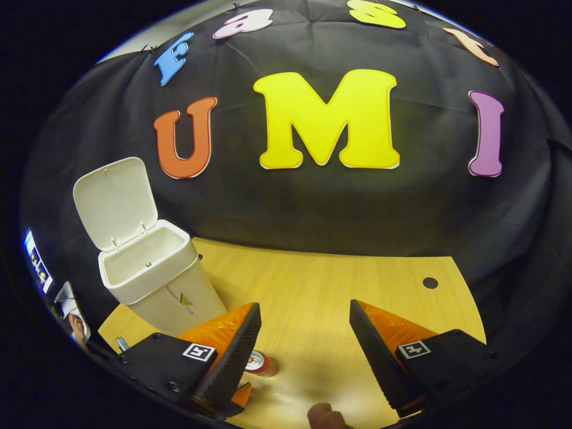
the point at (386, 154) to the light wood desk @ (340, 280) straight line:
41 cm
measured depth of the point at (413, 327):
8 cm
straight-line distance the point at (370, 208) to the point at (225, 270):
51 cm
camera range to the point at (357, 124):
39 cm
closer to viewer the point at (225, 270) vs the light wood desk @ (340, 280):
The light wood desk @ (340, 280)
